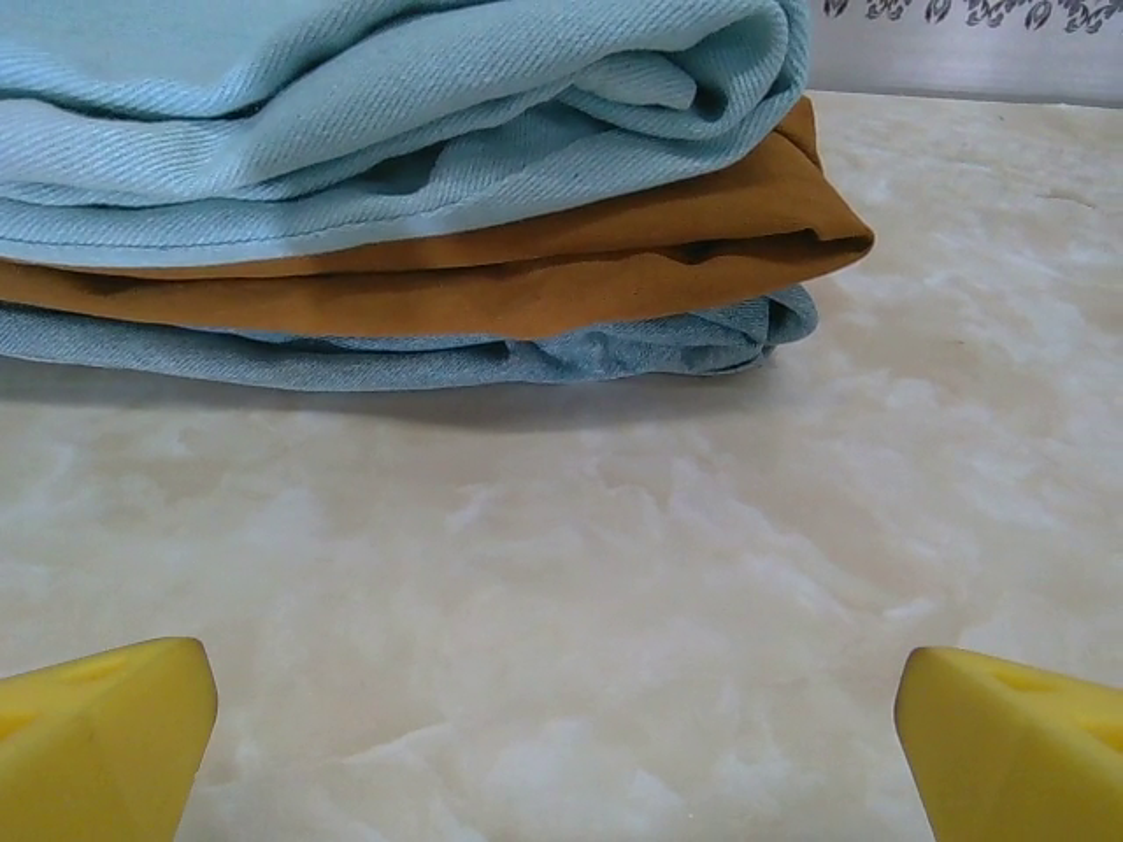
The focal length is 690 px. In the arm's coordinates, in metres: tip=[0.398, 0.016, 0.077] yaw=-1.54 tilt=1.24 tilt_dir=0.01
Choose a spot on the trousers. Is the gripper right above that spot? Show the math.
Trousers: pixel (388, 90)
Where the gripper would land: (528, 817)
Offset right in the picture ≈ -0.038 m
Offset up in the picture ≈ 0.103 m
Picture right, in the arm's axes = (cos(yaw), sin(yaw)) = (cos(-1.54), sin(-1.54)) = (0.031, -1.000)
Picture up, in the arm's axes = (-sin(yaw), cos(yaw)) = (1.000, 0.031)
Move = offset right · picture right + offset up · picture up = -0.038 · (0.031, -1.000) + 0.103 · (1.000, 0.031) = (0.102, 0.041) m
New position = tip + move = (0.398, 0.016) + (0.102, 0.041) = (0.500, 0.057) m
Distance to move = √(0.102² + 0.041²) = 0.110 m
Lined up (within 0.02 m)? 0.110 ≥ 0.02, so no
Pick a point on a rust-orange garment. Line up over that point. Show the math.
Rust-orange garment: pixel (579, 264)
Where the gripper would land: (528, 817)
Offset right in the picture ≈ 0.005 m
Offset up in the picture ≈ 0.102 m
Picture right, in the arm's axes = (cos(yaw), sin(yaw)) = (cos(-1.54), sin(-1.54)) = (0.031, -1.000)
Picture up, in the arm's axes = (-sin(yaw), cos(yaw)) = (1.000, 0.031)
Move = offset right · picture right + offset up · picture up = 0.005 · (0.031, -1.000) + 0.102 · (1.000, 0.031) = (0.102, -0.002) m
New position = tip + move = (0.398, 0.016) + (0.102, -0.002) = (0.500, 0.014) m
Distance to move = √(0.102² + (-0.002)²) = 0.102 m
Lined up before moving (within 0.02 m)? 0.102 ≥ 0.02, so no
